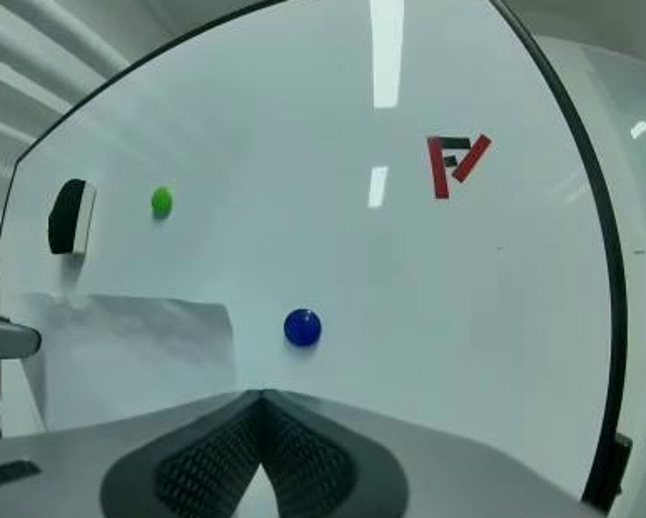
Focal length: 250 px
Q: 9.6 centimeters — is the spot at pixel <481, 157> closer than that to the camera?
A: no
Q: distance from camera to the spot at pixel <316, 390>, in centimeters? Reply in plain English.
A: The z-distance from the camera to the spot at pixel <316, 390> is 19.0 centimeters.
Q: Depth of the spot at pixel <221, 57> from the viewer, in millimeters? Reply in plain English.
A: The spot at pixel <221, 57> has a depth from the camera of 272 millimeters.
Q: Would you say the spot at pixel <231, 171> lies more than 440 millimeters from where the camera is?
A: no
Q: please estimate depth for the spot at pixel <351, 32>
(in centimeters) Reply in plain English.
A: The camera sees the spot at pixel <351, 32> at a depth of 24.5 centimeters.
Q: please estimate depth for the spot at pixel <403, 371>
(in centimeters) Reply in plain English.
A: The spot at pixel <403, 371> lies at roughly 18.4 centimeters from the camera.
